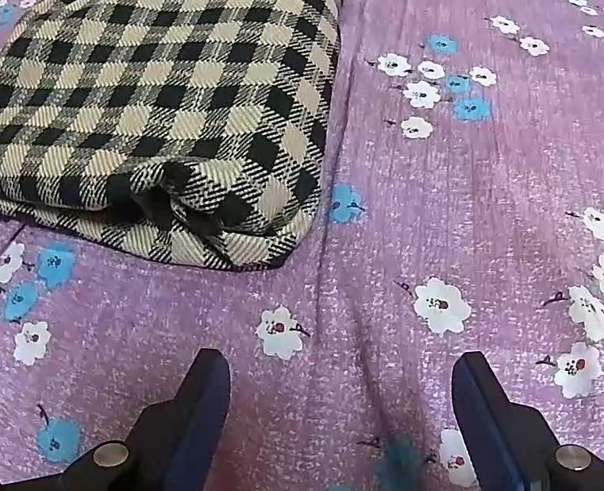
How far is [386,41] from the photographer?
317 mm

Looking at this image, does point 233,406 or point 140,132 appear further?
point 140,132

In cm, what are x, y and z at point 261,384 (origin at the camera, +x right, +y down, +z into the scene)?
(-1.4, 4.8, 16.2)

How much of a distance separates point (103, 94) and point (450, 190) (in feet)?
0.561

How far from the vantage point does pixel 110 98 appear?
20.8 centimetres

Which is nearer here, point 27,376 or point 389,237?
point 27,376

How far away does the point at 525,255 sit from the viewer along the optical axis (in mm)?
190

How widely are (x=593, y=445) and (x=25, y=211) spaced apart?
254mm

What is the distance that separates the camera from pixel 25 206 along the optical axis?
0.206 metres

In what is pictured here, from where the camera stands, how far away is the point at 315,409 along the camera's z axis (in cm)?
15.5

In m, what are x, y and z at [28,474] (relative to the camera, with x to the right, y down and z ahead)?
(-0.098, 0.081, 0.139)

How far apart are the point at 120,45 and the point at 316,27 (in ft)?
0.335

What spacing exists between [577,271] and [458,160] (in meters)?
0.085

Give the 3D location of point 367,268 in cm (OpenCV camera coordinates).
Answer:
(2.6, 0.9, 19.0)

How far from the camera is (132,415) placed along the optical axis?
15.6 centimetres

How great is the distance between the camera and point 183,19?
23.1cm

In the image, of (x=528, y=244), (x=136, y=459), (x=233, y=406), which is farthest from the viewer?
(x=528, y=244)

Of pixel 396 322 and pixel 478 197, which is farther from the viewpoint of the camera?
pixel 478 197

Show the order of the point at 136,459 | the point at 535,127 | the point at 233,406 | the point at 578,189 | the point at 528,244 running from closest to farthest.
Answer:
the point at 136,459, the point at 233,406, the point at 528,244, the point at 578,189, the point at 535,127

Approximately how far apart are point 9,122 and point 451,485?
242 mm

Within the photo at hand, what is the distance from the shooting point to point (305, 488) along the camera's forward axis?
0.451ft

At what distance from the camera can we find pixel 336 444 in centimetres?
14.6

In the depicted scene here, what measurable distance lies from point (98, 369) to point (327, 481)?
92 millimetres
